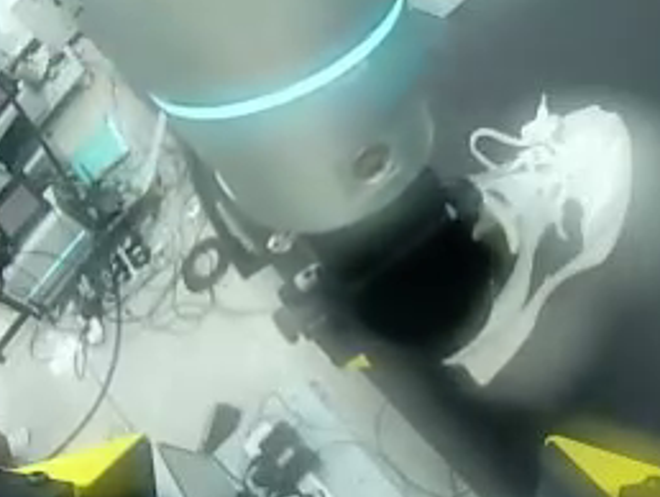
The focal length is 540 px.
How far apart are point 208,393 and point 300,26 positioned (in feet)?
5.01

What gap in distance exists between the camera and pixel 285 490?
44.35 inches

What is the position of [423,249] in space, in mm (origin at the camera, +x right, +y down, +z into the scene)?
(45, 1, 257)

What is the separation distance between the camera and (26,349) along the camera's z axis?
210.7 cm

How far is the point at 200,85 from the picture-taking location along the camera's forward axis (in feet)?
0.47

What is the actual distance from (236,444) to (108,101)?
2286 millimetres

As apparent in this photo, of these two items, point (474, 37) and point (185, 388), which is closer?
point (474, 37)

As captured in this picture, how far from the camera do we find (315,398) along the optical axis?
1249 mm

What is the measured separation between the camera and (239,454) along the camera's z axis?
49.33 inches

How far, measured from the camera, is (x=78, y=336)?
1.96 metres

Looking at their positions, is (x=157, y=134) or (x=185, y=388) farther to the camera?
(x=157, y=134)

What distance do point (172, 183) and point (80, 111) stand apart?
4.483ft

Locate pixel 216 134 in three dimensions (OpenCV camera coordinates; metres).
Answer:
(-0.035, -0.035, 0.160)

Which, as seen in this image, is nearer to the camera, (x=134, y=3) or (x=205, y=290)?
(x=134, y=3)

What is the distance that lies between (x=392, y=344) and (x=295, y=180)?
0.11 meters

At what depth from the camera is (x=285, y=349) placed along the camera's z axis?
58.38 inches

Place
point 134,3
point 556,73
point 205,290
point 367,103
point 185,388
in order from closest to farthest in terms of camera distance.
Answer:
1. point 134,3
2. point 367,103
3. point 556,73
4. point 185,388
5. point 205,290

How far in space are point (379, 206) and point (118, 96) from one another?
2.97 metres

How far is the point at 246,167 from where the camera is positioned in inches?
6.91

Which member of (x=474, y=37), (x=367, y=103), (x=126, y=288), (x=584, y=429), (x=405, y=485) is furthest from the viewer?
(x=126, y=288)

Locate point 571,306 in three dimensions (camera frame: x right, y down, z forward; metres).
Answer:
(0.211, 0.050, 0.438)

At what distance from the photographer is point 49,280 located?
6.512 feet

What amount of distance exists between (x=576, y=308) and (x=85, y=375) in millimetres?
1860
